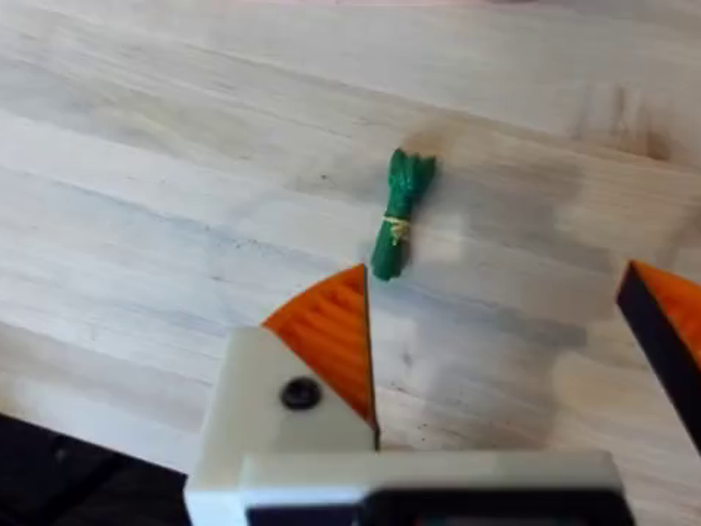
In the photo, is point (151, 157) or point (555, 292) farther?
point (151, 157)

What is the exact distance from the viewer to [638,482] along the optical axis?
0.402 meters

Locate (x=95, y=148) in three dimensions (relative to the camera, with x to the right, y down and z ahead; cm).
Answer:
(-21.7, -9.8, 46.4)

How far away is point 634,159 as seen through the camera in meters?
0.391

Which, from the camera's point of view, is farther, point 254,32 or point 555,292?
point 254,32

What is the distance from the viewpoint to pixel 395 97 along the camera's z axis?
1.378 feet

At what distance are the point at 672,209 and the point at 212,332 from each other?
377 mm

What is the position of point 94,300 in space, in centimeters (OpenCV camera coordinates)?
(-22.3, 3.3, 47.4)

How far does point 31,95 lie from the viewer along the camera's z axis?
47.2 centimetres

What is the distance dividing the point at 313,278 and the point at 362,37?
7.73 inches

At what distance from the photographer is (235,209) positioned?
0.446 m

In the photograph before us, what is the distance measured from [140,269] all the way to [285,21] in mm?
240

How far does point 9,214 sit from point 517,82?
0.446 metres

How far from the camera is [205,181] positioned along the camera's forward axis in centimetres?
44.9

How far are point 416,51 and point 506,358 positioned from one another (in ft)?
0.824

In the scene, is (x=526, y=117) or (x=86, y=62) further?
(x=86, y=62)

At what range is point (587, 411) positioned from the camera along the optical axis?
15.98 inches

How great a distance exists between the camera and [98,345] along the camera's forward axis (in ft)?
1.562

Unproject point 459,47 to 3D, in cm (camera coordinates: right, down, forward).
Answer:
(8.5, -16.7, 41.2)

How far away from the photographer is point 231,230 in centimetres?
44.8

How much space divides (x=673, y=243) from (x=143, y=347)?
1.435ft
